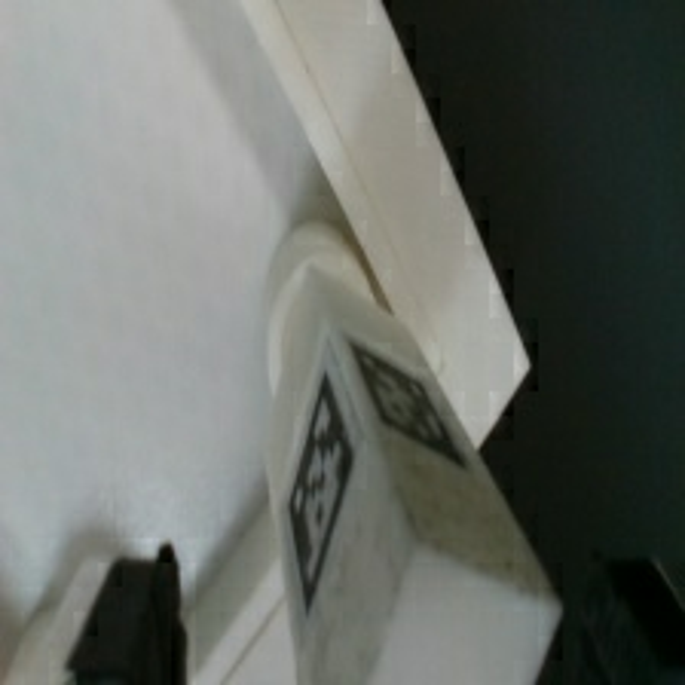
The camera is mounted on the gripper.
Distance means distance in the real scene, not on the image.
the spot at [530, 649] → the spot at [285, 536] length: 5.0 centimeters
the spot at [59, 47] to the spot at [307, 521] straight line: 10.7 centimeters
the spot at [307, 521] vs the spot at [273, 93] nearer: The spot at [307, 521]
